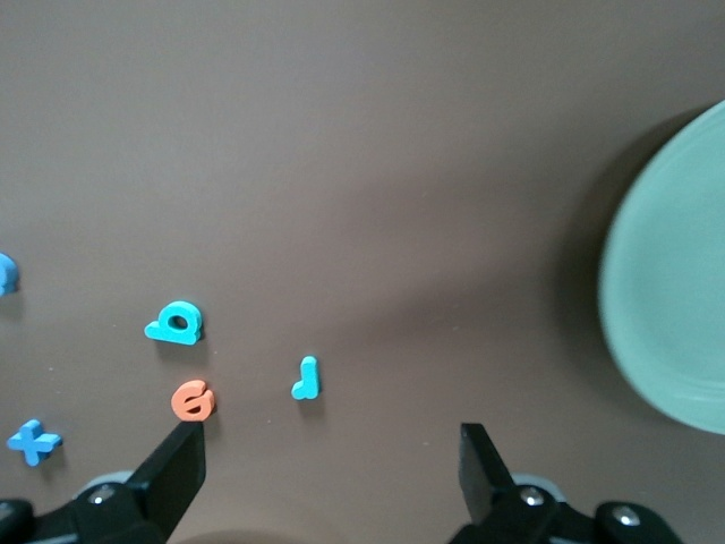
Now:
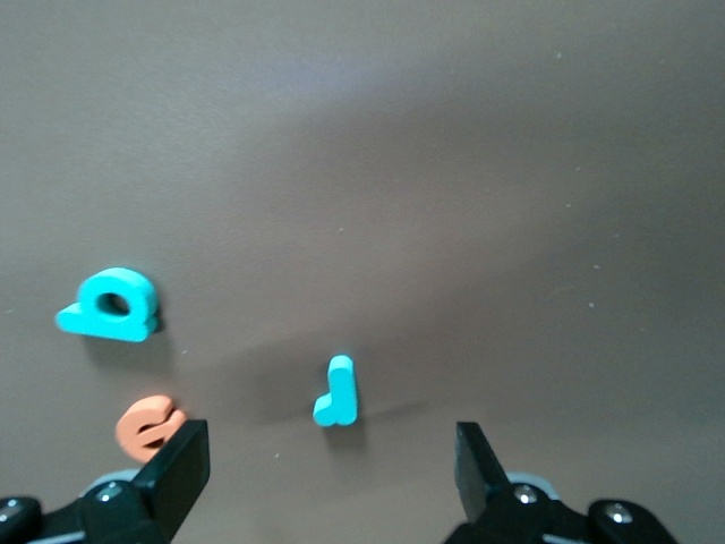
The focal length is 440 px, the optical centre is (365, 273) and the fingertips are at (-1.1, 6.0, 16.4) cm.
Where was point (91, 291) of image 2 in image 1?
[165, 314]
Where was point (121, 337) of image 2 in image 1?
[180, 341]
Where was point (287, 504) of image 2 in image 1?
[273, 454]
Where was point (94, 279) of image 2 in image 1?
[168, 307]
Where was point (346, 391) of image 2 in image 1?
[312, 378]
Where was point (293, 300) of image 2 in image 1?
[283, 321]
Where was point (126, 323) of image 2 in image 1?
[184, 334]
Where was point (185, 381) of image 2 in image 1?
[214, 370]
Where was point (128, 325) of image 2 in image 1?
[185, 335]
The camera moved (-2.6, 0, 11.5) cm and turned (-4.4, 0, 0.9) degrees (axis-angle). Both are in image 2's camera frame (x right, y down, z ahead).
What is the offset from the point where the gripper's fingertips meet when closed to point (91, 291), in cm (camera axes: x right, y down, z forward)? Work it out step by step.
Same point in image 1: (165, 314)
Lens distortion: small
Without the rotation = (165, 314) rotated by (4.4, 0, -0.9) degrees = (166, 283)
Disparity in x = 166 - 91 = 75 px
Pixels from centre = 166 - 365 = -199 px
Depth = (focal length * move right - pixels from centre * move ahead) / disparity = (440 * (-2.6) - (-199) * 11.5) / 75 = (-1144 - (-2288.5)) / 75 = 1144.5 / 75 = 15.3 cm
Right of the camera: about -9.7 cm
Down from the camera: about 0.6 cm
From the fingertips = (right, down, depth) - fingertips = (-9.7, 0.6, 15.3) - (-1.1, 6.0, 16.4) = (-8.6, -5.4, -1.1) cm
Would the fingertips close on that exact spot? no
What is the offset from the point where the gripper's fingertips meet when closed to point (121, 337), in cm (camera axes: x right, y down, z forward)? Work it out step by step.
Same point in image 1: (180, 341)
Lens distortion: small
Without the rotation = (180, 341) rotated by (4.4, 0, -0.9) degrees = (182, 310)
Disparity in x = 182 - 121 = 61 px
Pixels from centre = 182 - 365 = -183 px
Depth = (focal length * move right - pixels from centre * move ahead) / disparity = (440 * (-2.6) - (-183) * 11.5) / 61 = (-1144 - (-2104.5)) / 61 = 960.5 / 61 = 15.7 cm
Right of the camera = (x - centre x) * depth / focal length = (121 - 365) * 15.7 / 440 = -8.7 cm
Down from the camera = (y - centre y) * depth / focal length = (337 - 273) * 15.7 / 440 = 2.3 cm
From the fingertips = (right, down, depth) - fingertips = (-8.7, 2.3, 15.7) - (-1.1, 6.0, 16.4) = (-7.6, -3.7, -0.7) cm
Would the fingertips close on that exact spot? no
